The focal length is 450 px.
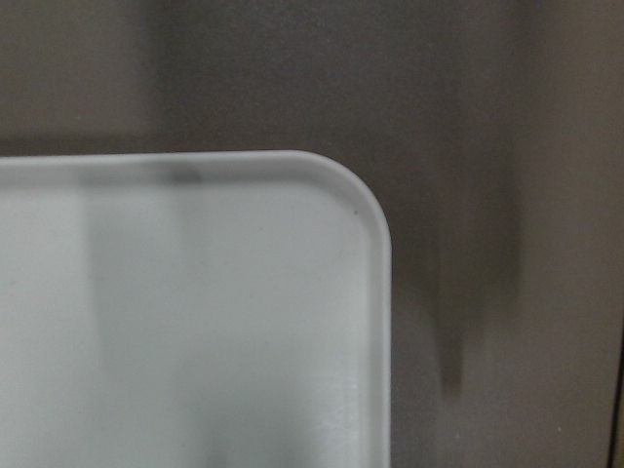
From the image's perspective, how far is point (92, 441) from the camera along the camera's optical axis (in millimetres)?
174

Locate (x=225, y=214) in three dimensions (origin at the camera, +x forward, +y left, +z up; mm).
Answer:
(164, 32, 7)

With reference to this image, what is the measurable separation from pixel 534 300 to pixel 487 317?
0.062ft

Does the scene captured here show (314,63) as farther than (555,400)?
No

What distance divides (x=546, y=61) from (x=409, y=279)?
0.09m

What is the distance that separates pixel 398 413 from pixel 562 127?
0.409 feet

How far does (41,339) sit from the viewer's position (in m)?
0.17

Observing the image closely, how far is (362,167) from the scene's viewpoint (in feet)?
0.54

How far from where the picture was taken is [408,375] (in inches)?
6.91

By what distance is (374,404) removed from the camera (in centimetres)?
17.6

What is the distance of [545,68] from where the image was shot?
6.37 inches

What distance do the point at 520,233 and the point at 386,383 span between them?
77mm

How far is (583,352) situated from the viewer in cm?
17.7

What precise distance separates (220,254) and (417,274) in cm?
7.4

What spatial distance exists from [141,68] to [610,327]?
200 millimetres

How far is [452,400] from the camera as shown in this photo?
0.18 m

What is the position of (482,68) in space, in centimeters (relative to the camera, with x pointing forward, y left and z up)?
(16.1, -6.0, 5.9)

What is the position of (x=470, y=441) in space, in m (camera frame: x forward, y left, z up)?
(0.180, -0.063, -0.084)

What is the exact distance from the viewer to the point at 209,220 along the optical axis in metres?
0.16
